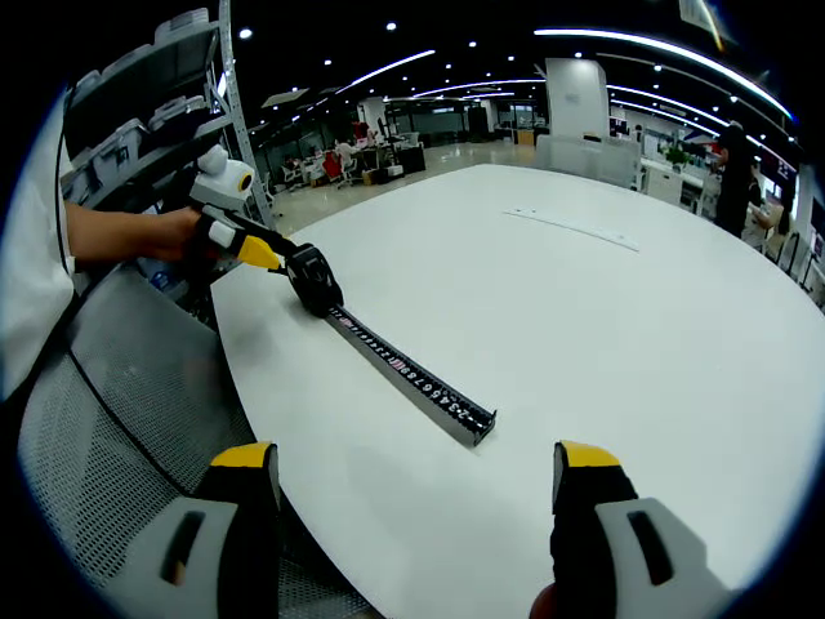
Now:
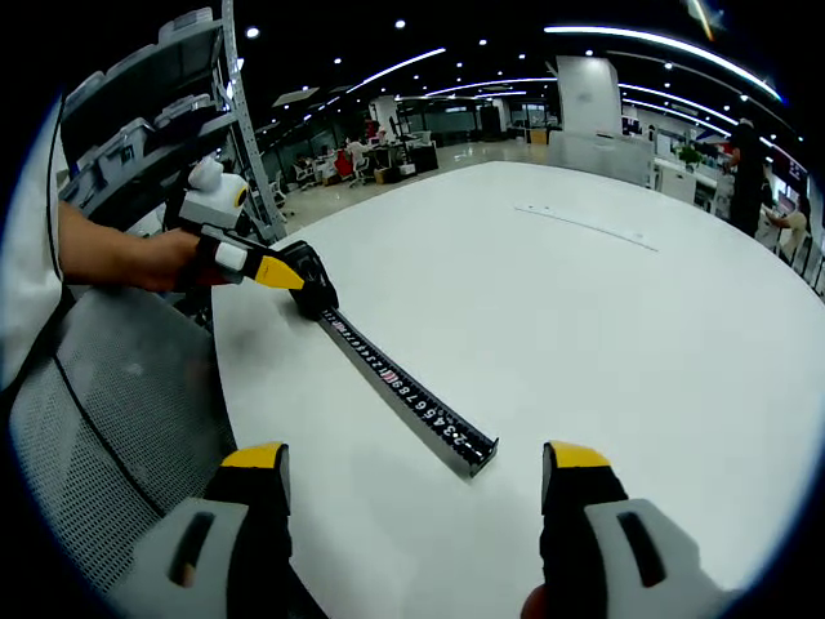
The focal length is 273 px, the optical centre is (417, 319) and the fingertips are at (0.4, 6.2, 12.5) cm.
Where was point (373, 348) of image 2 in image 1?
[380, 341]
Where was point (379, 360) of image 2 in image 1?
[387, 350]
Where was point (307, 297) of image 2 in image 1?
[314, 296]
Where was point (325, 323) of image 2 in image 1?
[332, 319]
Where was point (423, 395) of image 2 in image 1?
[429, 379]
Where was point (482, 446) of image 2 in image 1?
[482, 419]
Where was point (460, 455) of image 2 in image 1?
[464, 426]
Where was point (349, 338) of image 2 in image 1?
[357, 332]
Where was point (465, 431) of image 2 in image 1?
[468, 407]
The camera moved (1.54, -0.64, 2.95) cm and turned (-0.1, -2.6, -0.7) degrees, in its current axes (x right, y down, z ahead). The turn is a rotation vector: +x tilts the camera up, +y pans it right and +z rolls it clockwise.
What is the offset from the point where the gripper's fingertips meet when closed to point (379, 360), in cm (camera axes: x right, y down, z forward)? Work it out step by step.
Same point in image 1: (387, 350)
Lens distortion: small
With the camera's turn undone = (387, 350) rotated by (0.1, 2.6, 0.7) degrees = (399, 349)
Parallax in x = 399 - 379 = 20 px
Pixels from centre = 399 - 417 = -18 px
Depth = (focal length * move right - pixels from centre * move ahead) / parallax = (273 * 1.54 - (-18) * 2.95) / 20 = (420.42 - (-53.1)) / 20 = 473.52 / 20 = 23.7 cm
Right of the camera = (x - centre x) * depth / focal length = (379 - 417) * 23.7 / 273 = -3.3 cm
Down from the camera = (y - centre y) * depth / focal length = (360 - 319) * 23.7 / 273 = 3.6 cm
From the fingertips = (right, down, depth) - fingertips = (-3.3, 3.6, 23.7) - (0.4, 6.2, 12.5) = (-3.7, -2.6, 11.2) cm
Between the fingers? no
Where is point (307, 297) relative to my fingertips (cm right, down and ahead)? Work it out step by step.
Same point in image 1: (314, 296)
Lens distortion: too large to triangulate
Depth ~ 29.7 cm
Right of the camera ~ -12.7 cm
Down from the camera ~ -2.5 cm
From the fingertips = (right, down, depth) - fingertips = (-12.7, -2.5, 29.7) - (0.4, 6.2, 12.5) = (-13.1, -8.7, 17.2) cm
Between the fingers? no
